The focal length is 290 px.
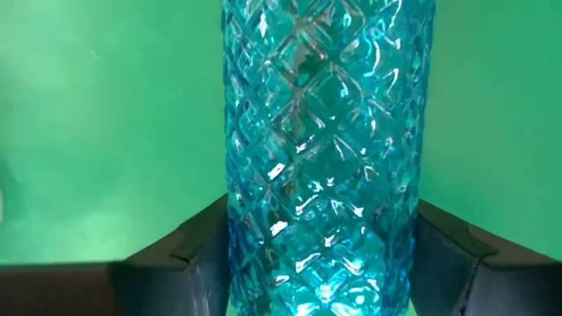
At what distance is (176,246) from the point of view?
64 mm

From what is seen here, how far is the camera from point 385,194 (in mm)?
69

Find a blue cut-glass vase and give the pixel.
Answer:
(325, 123)

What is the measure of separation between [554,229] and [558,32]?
2.82 inches

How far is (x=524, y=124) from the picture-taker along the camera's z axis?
10.4 centimetres

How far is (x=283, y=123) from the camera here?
0.07 m

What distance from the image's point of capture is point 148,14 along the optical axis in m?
0.13

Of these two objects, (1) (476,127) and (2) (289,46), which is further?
(1) (476,127)

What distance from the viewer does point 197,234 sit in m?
0.07

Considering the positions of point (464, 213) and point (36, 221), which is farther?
point (36, 221)

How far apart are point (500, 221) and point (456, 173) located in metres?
0.02

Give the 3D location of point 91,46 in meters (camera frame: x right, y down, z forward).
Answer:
(-0.094, -0.055, 0.141)

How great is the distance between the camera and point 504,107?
0.346ft

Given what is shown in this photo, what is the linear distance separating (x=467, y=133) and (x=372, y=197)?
67 millimetres

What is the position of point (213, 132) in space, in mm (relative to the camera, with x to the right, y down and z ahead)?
(-30, -11, 129)

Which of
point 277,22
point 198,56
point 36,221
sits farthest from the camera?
point 36,221

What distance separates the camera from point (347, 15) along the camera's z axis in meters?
0.06

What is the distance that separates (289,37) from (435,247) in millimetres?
62
